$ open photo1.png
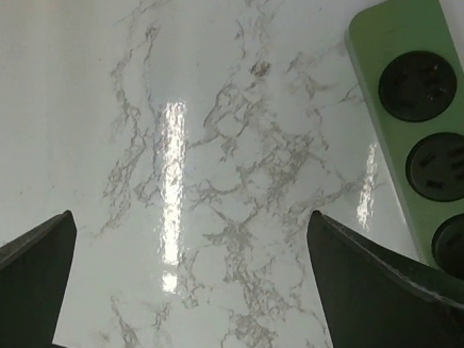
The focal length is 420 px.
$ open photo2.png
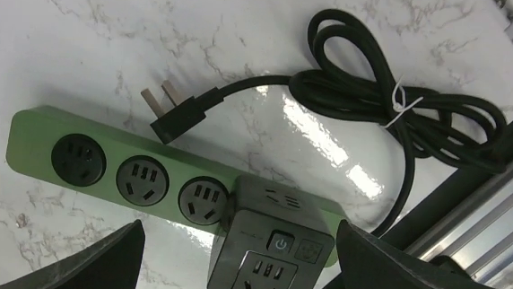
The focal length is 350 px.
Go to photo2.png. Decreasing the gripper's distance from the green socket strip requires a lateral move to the left.
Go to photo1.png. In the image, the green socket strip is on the right.
